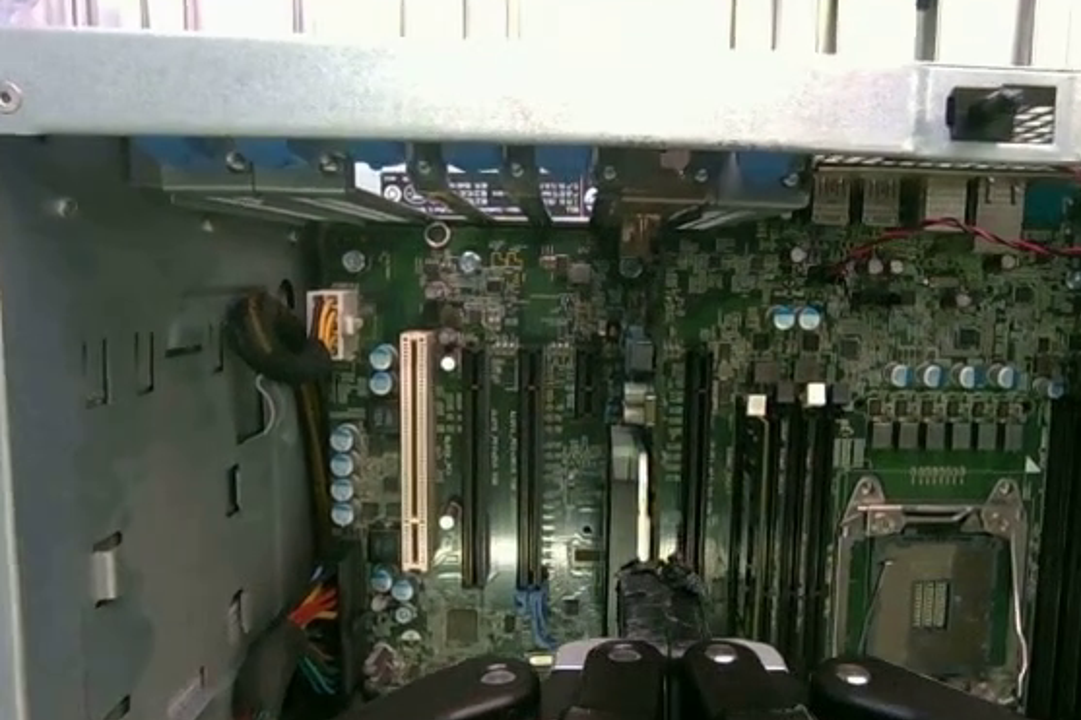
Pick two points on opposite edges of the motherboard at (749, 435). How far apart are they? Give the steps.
Actual size ≈ 27.0 cm
Edge pixels: (332, 429), (1046, 440)
Size in pixels = √((1046 − 332)² + (440 − 429)²) = 714 px
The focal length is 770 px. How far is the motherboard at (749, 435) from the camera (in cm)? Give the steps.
Distance from the camera = focal length × actual size ÷ size in pixels = 770 × 27.0 ÷ 714 = 29.1 cm
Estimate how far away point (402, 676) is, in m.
0.290
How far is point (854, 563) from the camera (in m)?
0.294
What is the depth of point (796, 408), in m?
0.283
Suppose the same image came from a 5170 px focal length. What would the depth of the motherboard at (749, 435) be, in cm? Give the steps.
Distance from the camera = focal length × actual size ÷ size in pixels = 5170 × 27.0 ÷ 714 = 195.5 cm
